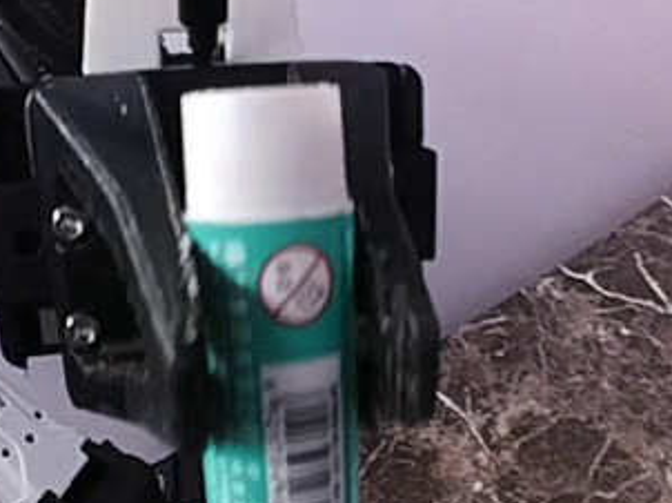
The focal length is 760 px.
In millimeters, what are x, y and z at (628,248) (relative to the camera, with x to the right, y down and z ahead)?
(251, -4, 623)

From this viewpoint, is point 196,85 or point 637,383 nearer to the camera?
point 196,85

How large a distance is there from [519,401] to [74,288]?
17.72 inches

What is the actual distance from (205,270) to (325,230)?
0.054 ft

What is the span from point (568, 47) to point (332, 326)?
0.608 m

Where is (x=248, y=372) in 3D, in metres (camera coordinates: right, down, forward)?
(-0.011, 0.016, 0.099)

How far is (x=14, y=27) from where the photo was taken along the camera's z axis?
19.7cm

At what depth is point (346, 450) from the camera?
10.4 cm

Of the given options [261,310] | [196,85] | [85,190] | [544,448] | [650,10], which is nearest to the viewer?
[261,310]

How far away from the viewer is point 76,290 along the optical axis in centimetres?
14.1

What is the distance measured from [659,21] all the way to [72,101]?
0.653 meters

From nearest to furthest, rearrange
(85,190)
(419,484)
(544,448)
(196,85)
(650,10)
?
1. (85,190)
2. (196,85)
3. (544,448)
4. (419,484)
5. (650,10)

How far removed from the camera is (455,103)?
635mm

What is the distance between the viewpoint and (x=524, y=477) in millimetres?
474

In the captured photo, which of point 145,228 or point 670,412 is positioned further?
point 670,412

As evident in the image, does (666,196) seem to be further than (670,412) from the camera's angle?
Yes

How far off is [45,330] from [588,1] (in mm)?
601

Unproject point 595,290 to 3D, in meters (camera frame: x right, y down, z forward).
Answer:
(0.212, 0.031, 0.601)

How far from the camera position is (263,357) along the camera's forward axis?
0.098 m

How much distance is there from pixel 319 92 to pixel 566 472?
16.67 inches

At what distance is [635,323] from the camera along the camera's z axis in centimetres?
54.3

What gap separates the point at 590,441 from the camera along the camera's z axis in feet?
1.545

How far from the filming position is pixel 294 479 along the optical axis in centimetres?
10.1
